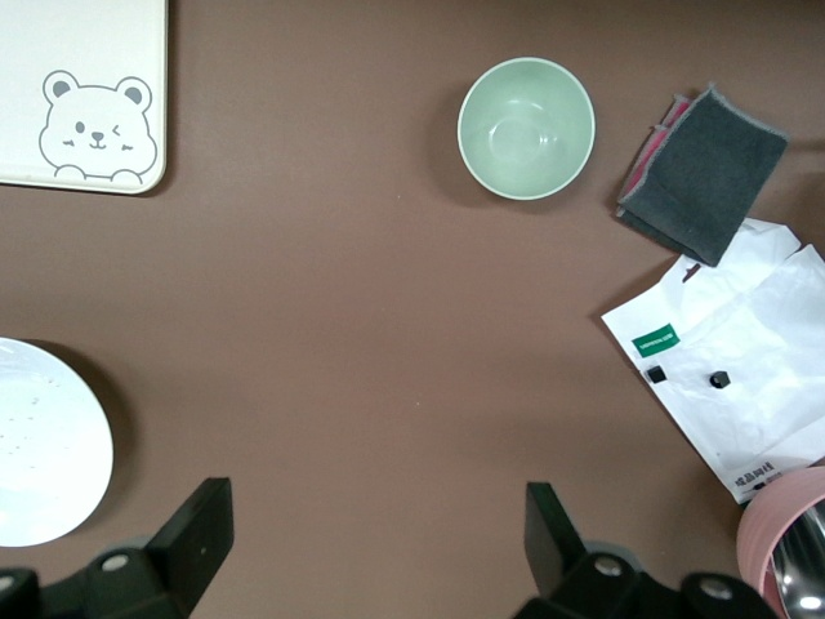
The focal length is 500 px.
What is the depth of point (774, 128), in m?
0.479
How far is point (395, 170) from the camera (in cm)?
49.5
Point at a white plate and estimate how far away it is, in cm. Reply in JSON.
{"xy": [45, 445], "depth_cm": 53.4}
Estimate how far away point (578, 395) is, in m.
0.530
